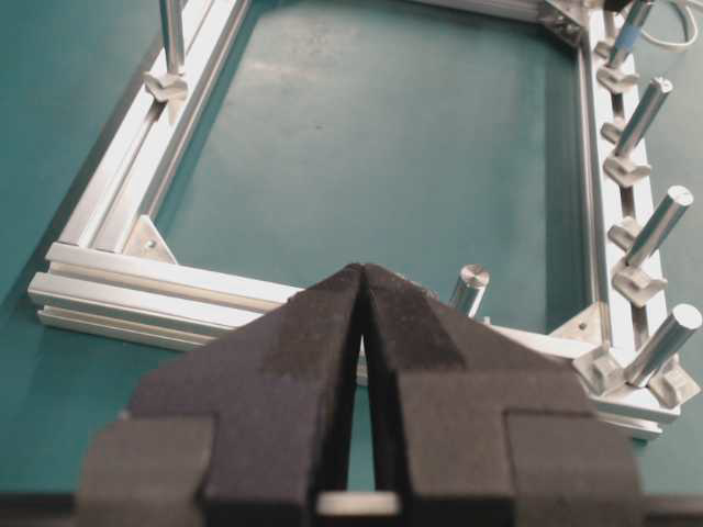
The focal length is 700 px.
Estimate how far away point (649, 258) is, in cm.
35.5
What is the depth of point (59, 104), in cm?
43.6
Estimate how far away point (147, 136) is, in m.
0.392
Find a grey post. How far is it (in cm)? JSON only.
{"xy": [684, 321], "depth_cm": 27.6}
